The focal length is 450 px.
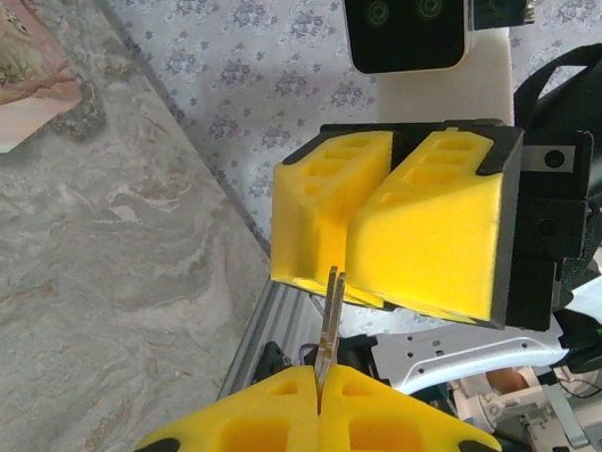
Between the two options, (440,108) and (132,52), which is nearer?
(440,108)

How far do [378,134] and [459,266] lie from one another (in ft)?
0.179

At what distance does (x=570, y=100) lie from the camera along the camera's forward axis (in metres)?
0.210

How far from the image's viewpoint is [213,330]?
50.7cm

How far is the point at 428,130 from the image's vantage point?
150 mm

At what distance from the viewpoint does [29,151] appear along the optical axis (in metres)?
0.393

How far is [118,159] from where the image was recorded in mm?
497

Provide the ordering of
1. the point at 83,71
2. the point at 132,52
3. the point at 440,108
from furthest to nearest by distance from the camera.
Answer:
the point at 132,52
the point at 83,71
the point at 440,108

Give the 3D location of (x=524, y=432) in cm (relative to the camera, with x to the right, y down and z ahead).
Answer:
(167.4, 154.6, 327.9)

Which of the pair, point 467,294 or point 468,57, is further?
point 468,57

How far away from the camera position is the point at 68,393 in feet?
1.060

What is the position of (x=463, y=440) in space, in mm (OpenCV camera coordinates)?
(23, 30, 63)

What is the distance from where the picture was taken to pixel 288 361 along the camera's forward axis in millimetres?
598

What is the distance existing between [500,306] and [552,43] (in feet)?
2.122

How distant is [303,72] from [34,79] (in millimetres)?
427

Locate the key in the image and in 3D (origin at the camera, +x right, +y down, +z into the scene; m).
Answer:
(330, 317), at (0.006, 0.018, 0.090)

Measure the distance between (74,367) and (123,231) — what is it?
0.502ft

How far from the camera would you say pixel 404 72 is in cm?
16.7
